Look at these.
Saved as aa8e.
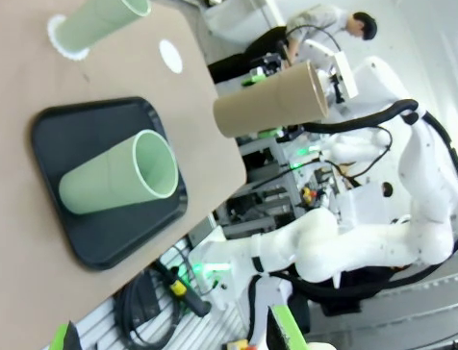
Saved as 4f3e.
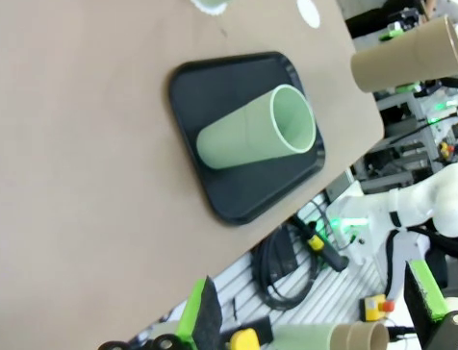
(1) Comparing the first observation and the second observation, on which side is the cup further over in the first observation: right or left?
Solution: left
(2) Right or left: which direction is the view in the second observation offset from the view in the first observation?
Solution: left
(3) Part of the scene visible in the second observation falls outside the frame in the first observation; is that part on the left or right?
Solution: left
